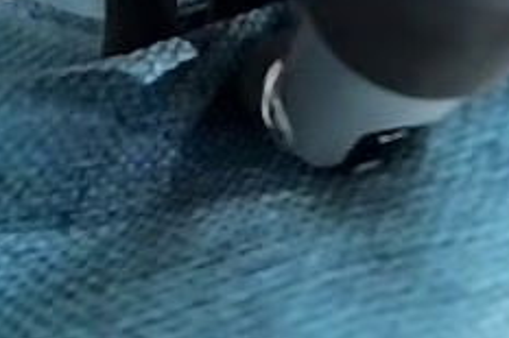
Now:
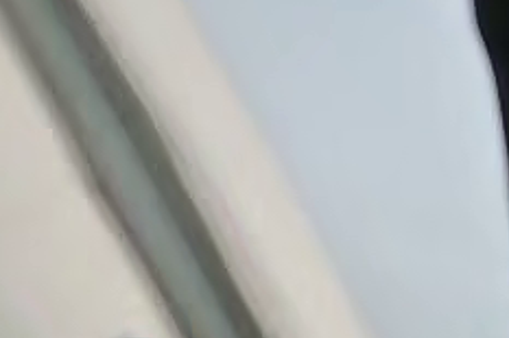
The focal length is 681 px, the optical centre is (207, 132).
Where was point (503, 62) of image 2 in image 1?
on the gripper
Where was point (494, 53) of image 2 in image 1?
on the gripper
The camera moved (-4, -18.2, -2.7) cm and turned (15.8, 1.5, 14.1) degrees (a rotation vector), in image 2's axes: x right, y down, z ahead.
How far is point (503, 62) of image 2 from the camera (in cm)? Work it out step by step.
In image 1: it moves with the camera, so can't triangulate
Depth ~ 8.1 cm
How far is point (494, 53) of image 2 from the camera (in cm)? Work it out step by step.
In image 1: it moves with the camera, so can't triangulate
Depth ~ 8.2 cm
